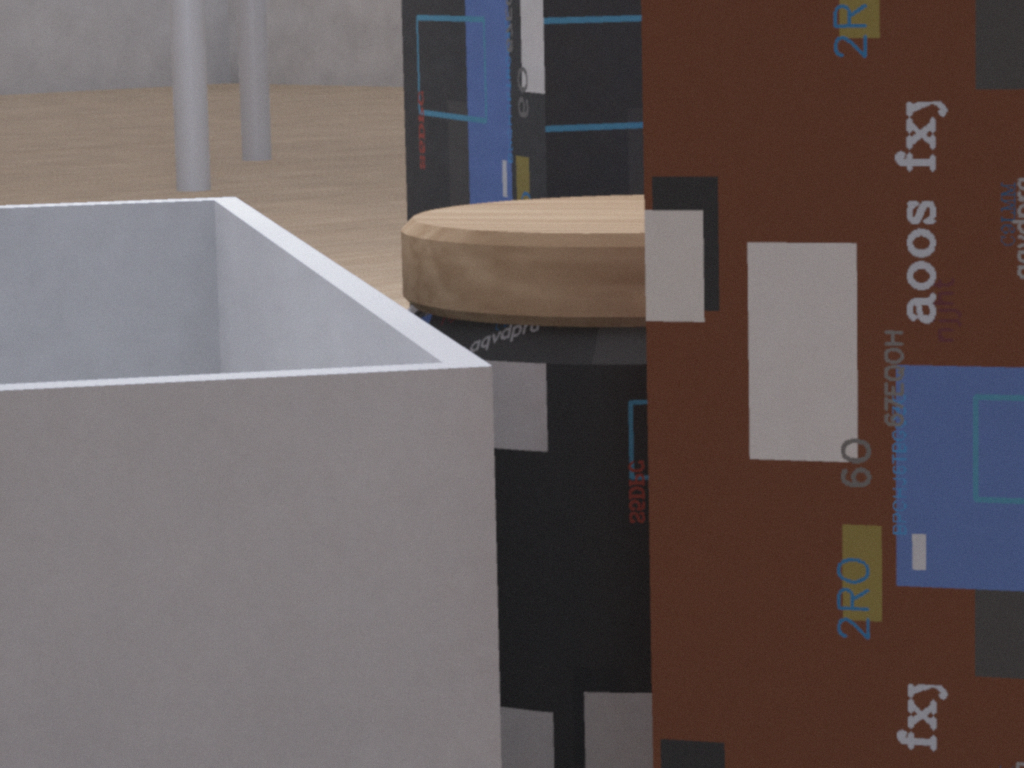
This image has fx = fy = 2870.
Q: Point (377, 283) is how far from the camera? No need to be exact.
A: Approx. 1599 mm.
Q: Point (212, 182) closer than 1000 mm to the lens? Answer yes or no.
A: No.
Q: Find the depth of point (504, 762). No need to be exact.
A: Approx. 463 mm.
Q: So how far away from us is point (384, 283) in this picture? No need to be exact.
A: Approx. 1599 mm.
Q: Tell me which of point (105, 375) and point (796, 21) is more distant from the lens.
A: Point (105, 375).
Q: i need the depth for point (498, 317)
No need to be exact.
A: Approx. 458 mm.
